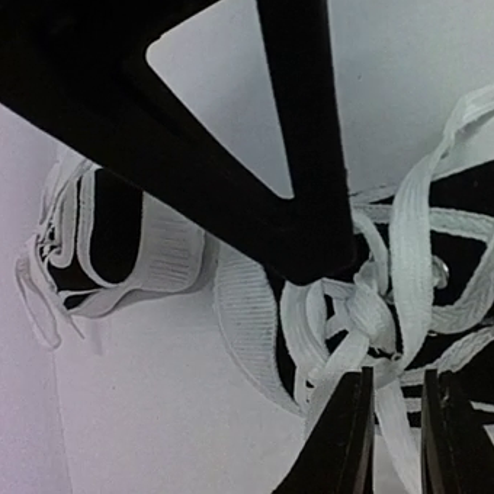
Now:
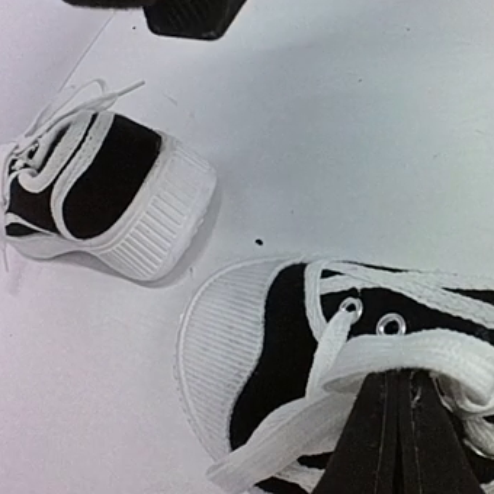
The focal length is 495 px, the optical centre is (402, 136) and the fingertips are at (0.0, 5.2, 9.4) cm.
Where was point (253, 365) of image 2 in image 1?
[275, 320]
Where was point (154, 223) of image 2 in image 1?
[165, 240]
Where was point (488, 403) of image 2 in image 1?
[409, 289]
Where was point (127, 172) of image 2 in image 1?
[124, 212]
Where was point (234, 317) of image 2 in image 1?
[247, 288]
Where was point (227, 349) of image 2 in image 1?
[252, 316]
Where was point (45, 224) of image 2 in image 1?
[89, 285]
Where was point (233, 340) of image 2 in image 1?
[253, 307]
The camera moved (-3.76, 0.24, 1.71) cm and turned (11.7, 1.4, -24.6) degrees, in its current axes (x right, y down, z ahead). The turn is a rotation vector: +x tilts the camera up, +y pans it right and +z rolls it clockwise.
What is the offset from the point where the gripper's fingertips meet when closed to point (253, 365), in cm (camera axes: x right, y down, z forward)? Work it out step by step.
In image 1: (275, 320)
Lens distortion: large, but it has little effect on this depth
With the camera's turn undone = (275, 320) rotated by (-11.7, -1.4, 24.6) degrees = (156, 362)
Disparity in x = 156 - 253 = -97 px
Pixels from centre = 156 - 402 = -246 px
Depth = (focal length * move right - pixels from centre * move ahead) / disparity = (495 * (-3.76) - (-246) * 1.71) / (-97) = (-1861.2 - (-420.66)) / (-97) = -1440.54 / (-97) = 14.9 cm
Right of the camera ~ -5.0 cm
Down from the camera ~ 7.7 cm
From the fingertips = (right, down, depth) - fingertips = (-5.0, 7.7, 14.9) - (0.0, 5.2, 9.4) = (-5.0, 2.5, 5.5) cm
Is that point where the fingertips would close? no
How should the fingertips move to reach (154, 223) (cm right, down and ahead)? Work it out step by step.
In image 1: (165, 240)
Lens distortion: too large to triangulate
Depth by eye ~ 20.6 cm
Right of the camera ~ -11.4 cm
Down from the camera ~ 4.0 cm
From the fingertips = (right, down, depth) - fingertips = (-11.4, 4.0, 20.6) - (0.0, 5.2, 9.4) = (-11.4, -1.2, 11.2) cm
Is that point where the fingertips would close? no
